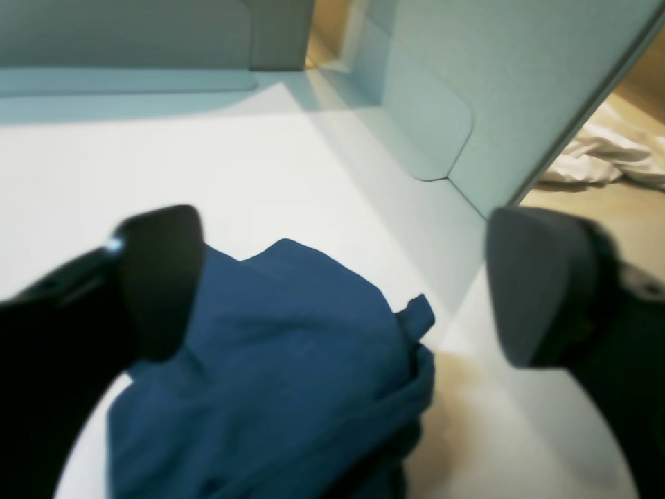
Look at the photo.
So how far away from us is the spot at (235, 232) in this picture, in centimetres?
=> Roughly 37.4 centimetres
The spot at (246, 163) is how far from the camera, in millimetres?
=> Roughly 448 millimetres
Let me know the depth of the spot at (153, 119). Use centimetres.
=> Roughly 46.5 centimetres
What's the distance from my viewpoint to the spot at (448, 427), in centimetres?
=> Roughly 27.9 centimetres
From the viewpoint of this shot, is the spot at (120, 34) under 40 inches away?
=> Yes
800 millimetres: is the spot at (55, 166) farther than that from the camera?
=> No
